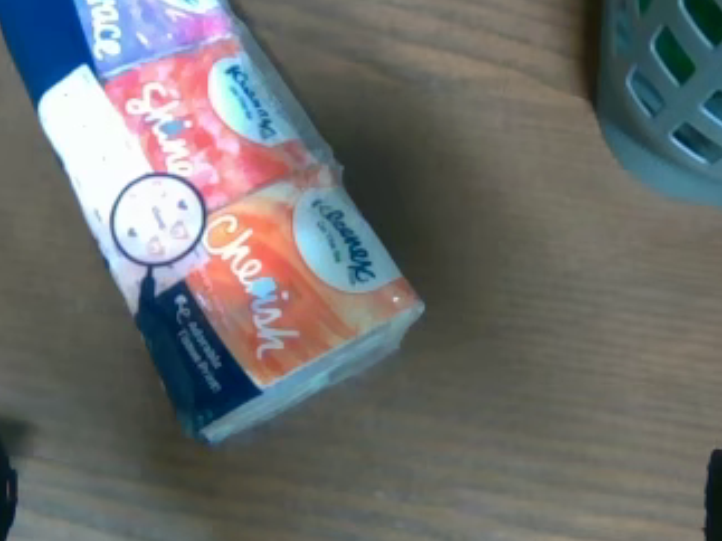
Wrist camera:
Input: Robot self-check: advance 50 mm in gripper direction; still short of the Kleenex tissue pack @ (x=177, y=179)? Return JSON.
Output: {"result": true}
Input: distance left right from fingers to the Kleenex tissue pack @ (x=177, y=179), in millimeters? Return JSON. Use signs: + is left.
Output: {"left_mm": 52}
